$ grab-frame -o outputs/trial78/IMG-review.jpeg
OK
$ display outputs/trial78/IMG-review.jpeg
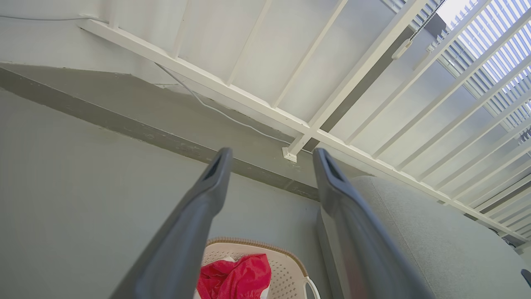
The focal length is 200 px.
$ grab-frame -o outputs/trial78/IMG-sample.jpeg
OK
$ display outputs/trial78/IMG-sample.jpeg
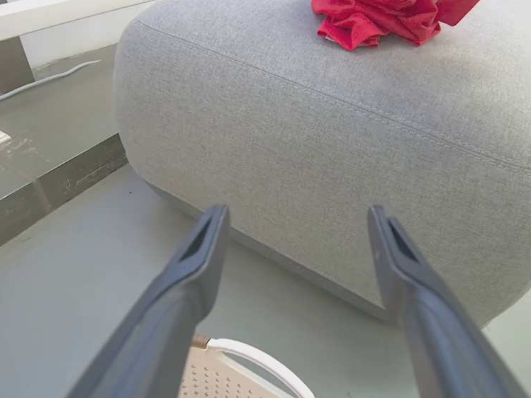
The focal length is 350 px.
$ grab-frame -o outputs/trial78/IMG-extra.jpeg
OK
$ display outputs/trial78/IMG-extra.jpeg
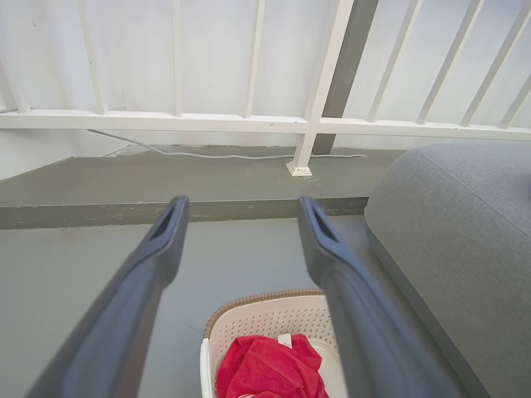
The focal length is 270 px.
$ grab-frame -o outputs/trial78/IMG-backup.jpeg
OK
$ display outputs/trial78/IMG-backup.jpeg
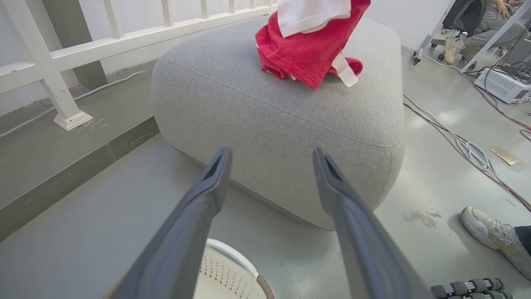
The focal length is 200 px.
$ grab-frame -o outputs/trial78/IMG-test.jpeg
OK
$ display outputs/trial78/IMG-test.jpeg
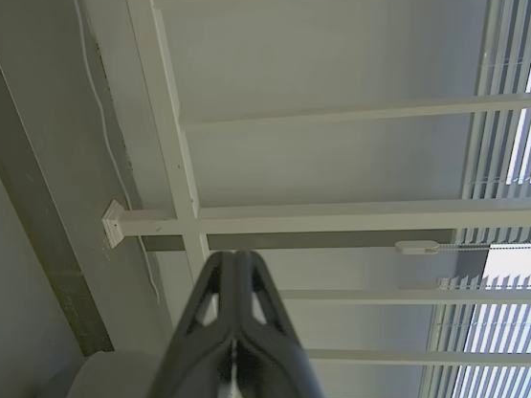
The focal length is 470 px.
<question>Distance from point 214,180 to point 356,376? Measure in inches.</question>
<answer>25.2 inches</answer>
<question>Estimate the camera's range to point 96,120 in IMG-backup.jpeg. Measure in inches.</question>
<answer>22.6 inches</answer>
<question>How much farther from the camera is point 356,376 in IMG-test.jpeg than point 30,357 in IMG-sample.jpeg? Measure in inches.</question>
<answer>32.1 inches</answer>
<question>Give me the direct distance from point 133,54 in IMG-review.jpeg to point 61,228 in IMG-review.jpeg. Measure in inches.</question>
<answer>23.5 inches</answer>
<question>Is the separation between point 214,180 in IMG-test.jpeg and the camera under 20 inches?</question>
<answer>no</answer>
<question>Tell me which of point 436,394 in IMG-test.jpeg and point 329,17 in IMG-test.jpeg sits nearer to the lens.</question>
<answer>point 329,17 in IMG-test.jpeg</answer>
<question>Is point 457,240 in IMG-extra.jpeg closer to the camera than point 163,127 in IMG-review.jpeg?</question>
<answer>yes</answer>
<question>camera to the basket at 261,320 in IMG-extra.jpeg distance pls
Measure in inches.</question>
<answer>19.0 inches</answer>
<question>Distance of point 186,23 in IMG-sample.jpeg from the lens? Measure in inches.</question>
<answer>14.8 inches</answer>
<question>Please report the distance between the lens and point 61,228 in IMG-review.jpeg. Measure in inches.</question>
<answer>16.2 inches</answer>
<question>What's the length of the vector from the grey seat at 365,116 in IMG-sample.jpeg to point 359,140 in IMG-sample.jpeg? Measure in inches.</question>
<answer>0.9 inches</answer>
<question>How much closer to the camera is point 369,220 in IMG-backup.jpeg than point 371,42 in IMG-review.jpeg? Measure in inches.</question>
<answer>32.1 inches</answer>
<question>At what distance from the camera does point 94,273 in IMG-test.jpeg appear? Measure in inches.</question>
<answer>32.1 inches</answer>
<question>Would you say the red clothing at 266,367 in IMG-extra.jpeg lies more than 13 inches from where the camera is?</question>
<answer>yes</answer>
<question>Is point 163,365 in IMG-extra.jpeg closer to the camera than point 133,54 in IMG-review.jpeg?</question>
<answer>yes</answer>
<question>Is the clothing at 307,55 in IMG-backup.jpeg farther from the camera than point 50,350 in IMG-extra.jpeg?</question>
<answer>no</answer>
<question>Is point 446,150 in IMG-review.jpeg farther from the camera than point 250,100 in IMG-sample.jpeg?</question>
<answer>yes</answer>
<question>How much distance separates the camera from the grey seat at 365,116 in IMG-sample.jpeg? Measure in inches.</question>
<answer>12.0 inches</answer>
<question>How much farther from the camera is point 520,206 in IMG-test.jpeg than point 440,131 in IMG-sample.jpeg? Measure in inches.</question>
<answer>21.3 inches</answer>
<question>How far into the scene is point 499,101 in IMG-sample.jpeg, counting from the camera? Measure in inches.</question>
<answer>11.8 inches</answer>
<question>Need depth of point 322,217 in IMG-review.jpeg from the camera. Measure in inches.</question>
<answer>27.9 inches</answer>
